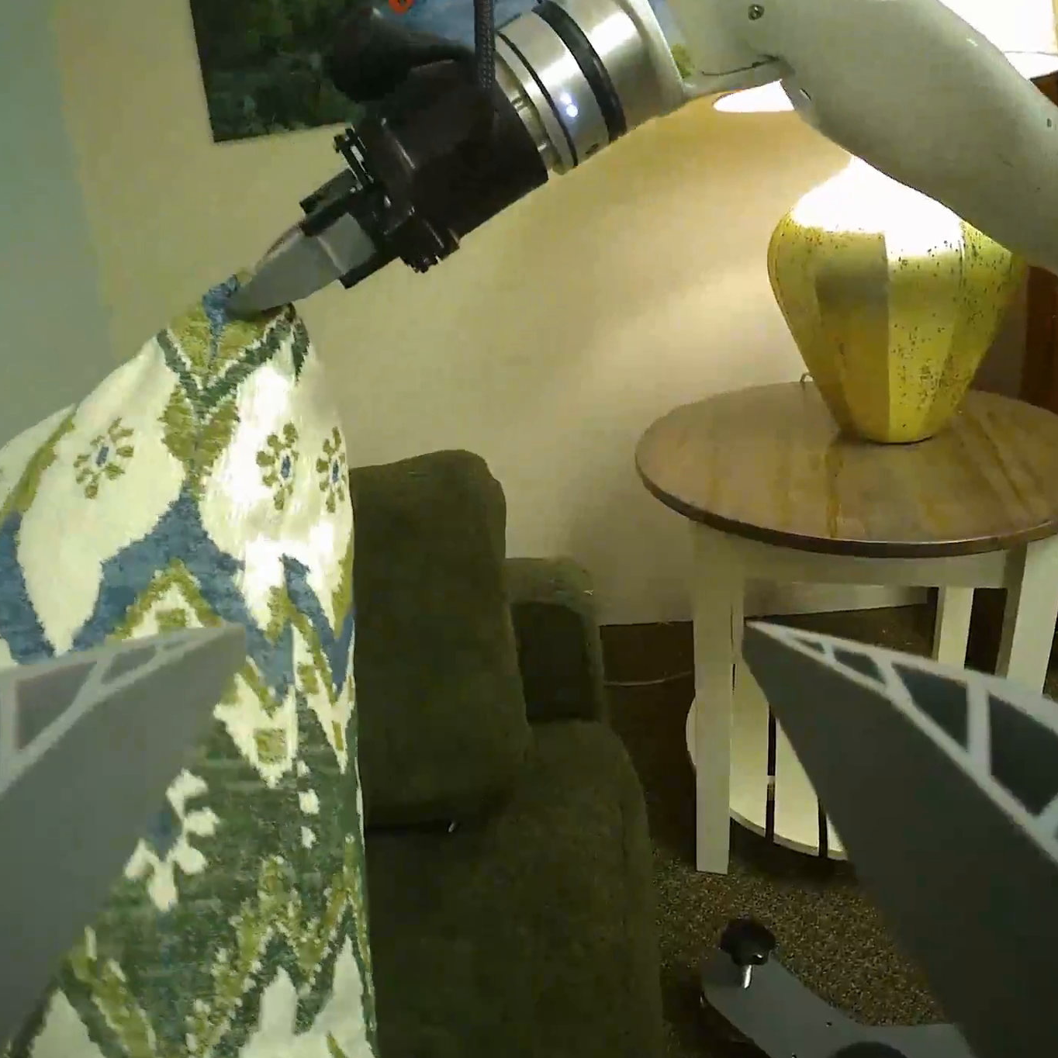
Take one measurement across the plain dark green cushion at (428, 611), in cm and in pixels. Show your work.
Actual span ~ 27.7 cm
Opposite edges: (412, 458), (452, 821)
Span in pixels = sqrt((452 - 412)**2 + (821 - 458)**2) = 365 px
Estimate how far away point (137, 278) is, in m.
1.57
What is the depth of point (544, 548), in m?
1.69
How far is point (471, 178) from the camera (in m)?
0.34
